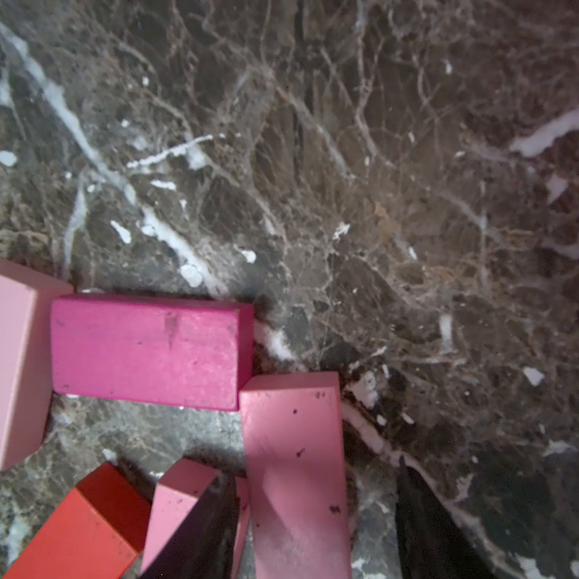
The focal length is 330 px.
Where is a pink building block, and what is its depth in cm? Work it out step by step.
Location: (162, 351)
Endpoints: (147, 401), (155, 297)
Size in pixels = √((155 - 147)² + (401 - 297)²) = 104 px
True size ≈ 3.0 cm
Distance from the camera = focal length · true size / size in pixels = 330 · 3.0 / 104 = 9.5 cm
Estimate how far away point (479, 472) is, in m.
0.10
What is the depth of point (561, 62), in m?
0.09
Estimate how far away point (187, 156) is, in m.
0.10
